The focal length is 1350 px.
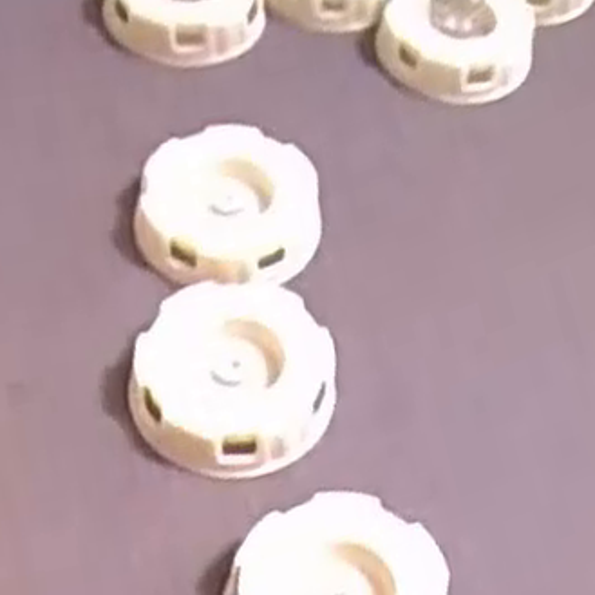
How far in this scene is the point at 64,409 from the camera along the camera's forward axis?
434 mm

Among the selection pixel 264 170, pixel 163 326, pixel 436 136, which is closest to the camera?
pixel 163 326

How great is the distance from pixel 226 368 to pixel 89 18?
206 mm

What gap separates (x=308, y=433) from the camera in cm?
42.8

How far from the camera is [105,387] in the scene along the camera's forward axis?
0.441 metres

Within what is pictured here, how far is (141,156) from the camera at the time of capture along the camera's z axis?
1.617ft

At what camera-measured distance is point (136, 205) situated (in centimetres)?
47.4

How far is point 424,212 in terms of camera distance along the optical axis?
0.512 meters

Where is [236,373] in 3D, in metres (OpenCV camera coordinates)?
(-0.019, 0.024, 0.431)

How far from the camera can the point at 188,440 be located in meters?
0.416

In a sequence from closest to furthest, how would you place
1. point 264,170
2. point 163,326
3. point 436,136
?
point 163,326, point 264,170, point 436,136

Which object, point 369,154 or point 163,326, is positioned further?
point 369,154

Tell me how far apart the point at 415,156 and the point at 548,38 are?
90 millimetres

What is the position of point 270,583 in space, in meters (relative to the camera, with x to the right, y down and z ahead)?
(-0.007, 0.079, 0.383)

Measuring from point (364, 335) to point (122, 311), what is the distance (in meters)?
0.083

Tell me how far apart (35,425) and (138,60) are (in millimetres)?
179

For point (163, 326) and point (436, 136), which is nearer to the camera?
point (163, 326)

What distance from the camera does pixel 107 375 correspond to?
0.444m

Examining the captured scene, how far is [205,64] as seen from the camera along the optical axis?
54.0 cm

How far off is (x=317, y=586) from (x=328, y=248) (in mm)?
138

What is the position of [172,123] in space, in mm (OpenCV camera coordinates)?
(-45, -63, 494)

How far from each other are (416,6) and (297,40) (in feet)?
0.168
